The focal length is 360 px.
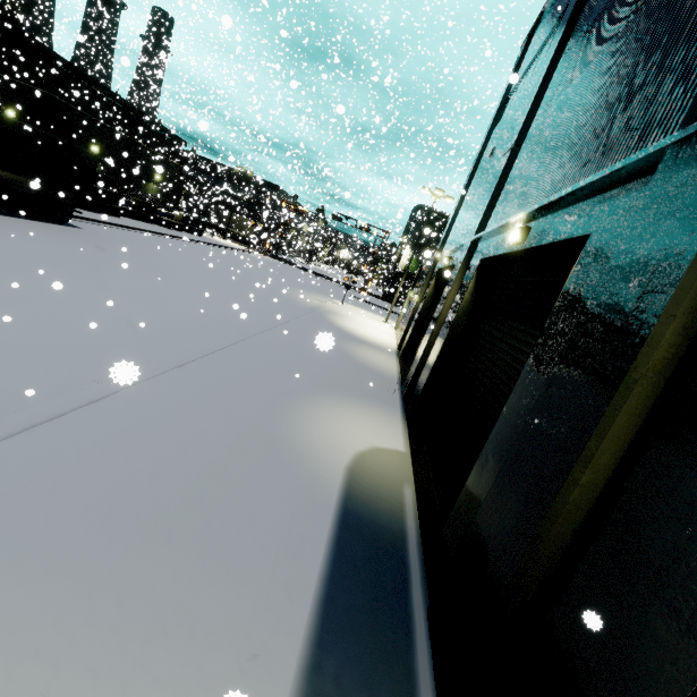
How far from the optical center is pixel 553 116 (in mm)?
7452

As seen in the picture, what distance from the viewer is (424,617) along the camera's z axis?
3846mm

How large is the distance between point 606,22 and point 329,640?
1014 centimetres

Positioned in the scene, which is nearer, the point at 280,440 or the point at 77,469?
the point at 77,469

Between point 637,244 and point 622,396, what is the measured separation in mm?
1272

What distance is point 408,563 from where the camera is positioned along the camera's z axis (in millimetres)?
4491

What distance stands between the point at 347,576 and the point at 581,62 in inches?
378

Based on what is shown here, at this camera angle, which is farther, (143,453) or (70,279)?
(70,279)

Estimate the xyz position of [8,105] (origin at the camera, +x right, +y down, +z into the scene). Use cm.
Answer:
(-2303, -1641, 2395)

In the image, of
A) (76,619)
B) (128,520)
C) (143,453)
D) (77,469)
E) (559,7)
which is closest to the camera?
(76,619)

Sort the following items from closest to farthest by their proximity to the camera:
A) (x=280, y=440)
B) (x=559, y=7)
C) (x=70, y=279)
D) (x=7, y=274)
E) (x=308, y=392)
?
(x=280, y=440) < (x=308, y=392) < (x=7, y=274) < (x=70, y=279) < (x=559, y=7)

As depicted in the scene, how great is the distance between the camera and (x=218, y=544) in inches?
146

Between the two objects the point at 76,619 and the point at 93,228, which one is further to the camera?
the point at 93,228

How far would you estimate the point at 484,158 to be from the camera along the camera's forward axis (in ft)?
51.6

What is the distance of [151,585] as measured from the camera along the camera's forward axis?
122 inches

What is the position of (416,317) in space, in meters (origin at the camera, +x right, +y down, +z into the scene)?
(3.22, -1.46, 17.35)

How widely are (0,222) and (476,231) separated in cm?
1794

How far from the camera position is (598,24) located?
22.5 feet

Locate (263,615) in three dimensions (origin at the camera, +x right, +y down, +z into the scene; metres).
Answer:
(-0.75, 2.36, 3.22)

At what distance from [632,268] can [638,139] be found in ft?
6.93

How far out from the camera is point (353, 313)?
85.3 ft

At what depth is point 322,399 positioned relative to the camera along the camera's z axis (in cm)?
848

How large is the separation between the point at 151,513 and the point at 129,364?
2843 mm
